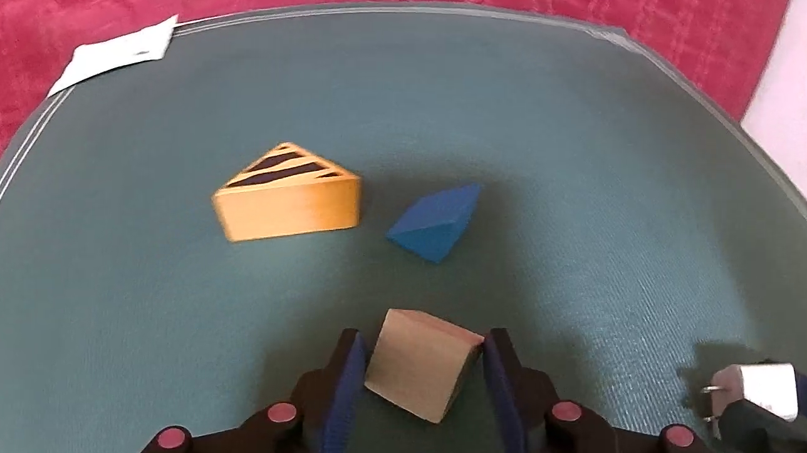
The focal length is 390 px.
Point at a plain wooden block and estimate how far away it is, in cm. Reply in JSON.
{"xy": [423, 356], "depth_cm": 11.6}
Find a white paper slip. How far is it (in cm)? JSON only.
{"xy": [145, 45], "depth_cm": 28.9}
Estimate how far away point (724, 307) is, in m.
0.170
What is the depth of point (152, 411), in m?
0.104
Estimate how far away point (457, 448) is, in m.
0.117
